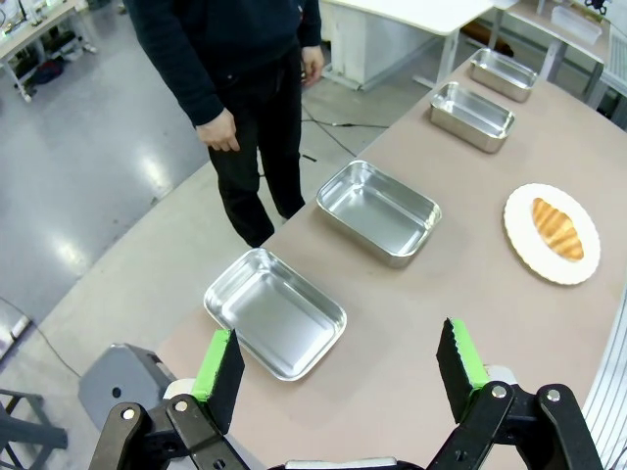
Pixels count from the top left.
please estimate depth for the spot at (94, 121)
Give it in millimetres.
The spot at (94, 121) sits about 2276 mm away.
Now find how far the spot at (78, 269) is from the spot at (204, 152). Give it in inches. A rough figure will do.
Close to 39 in.
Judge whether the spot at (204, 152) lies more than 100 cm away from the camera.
Yep
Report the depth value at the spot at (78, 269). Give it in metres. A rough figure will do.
I'd say 1.62 m.
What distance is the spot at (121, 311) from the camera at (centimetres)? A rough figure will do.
That's 150 cm.
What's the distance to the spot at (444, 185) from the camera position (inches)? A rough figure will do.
That's 25 in.
